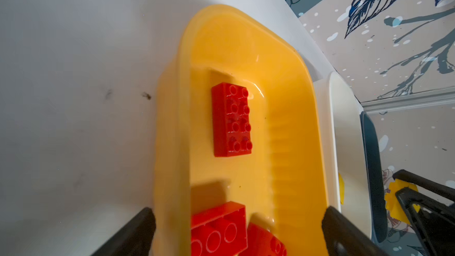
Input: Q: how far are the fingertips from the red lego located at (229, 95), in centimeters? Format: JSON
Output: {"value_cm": 9.6}
